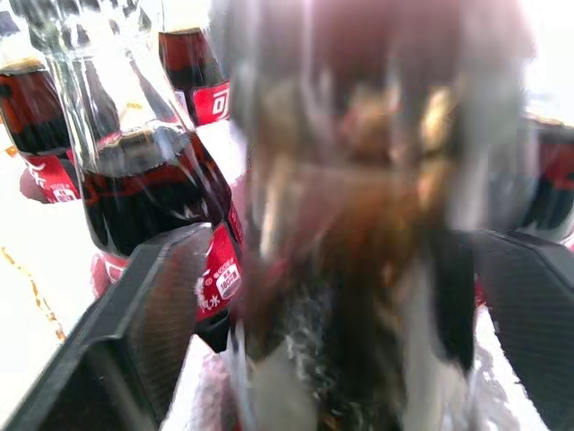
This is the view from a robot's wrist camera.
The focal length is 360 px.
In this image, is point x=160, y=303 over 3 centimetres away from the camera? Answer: Yes
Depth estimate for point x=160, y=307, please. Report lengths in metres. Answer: 0.070 metres
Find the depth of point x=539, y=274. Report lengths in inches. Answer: 2.7 inches
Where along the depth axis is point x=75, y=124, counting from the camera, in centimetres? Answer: 11.6 centimetres
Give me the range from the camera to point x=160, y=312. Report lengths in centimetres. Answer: 7.0 centimetres
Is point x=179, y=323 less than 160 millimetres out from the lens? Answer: Yes
